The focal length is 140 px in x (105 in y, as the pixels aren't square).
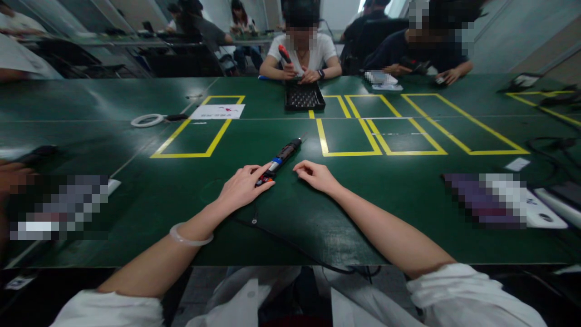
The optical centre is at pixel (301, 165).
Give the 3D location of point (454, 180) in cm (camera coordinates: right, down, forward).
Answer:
(39.9, 5.3, 37.5)

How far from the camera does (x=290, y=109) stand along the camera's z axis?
67.5 centimetres

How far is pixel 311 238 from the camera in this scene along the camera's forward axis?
11.28 inches

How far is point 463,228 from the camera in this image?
1.139 ft

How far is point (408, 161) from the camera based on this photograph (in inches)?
17.30

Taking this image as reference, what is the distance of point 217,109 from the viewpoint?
2.219 ft

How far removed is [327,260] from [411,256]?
13.8 centimetres

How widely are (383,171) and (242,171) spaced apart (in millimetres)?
388

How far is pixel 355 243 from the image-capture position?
0.281 meters

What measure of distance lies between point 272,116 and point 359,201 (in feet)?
1.860

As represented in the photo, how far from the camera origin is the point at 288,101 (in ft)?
2.354

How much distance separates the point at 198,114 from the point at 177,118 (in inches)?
3.68

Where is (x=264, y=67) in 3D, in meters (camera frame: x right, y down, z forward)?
(-0.237, -0.831, 0.921)

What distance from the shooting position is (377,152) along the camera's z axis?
464 mm

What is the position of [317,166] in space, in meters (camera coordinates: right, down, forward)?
(0.037, 0.004, 0.337)

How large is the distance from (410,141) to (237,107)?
0.754 meters

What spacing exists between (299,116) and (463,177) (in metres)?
0.598

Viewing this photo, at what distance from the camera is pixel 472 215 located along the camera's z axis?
1.149 feet
